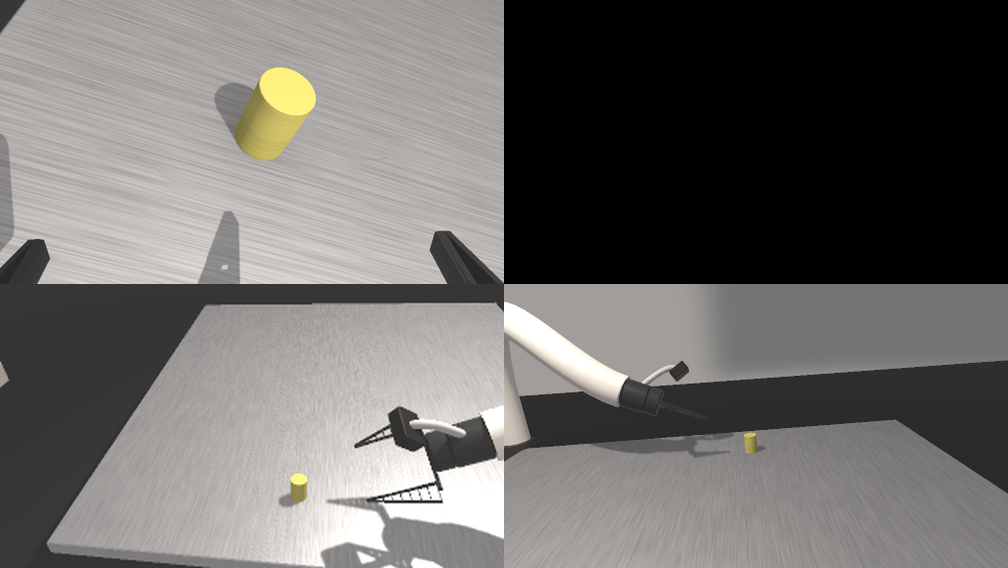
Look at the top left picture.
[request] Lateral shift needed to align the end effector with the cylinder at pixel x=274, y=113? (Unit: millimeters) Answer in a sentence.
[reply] Lining my fingers up with the cylinder at pixel x=274, y=113 takes a sideways move of 17 millimeters to the right.
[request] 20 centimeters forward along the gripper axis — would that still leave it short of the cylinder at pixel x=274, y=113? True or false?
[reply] False.
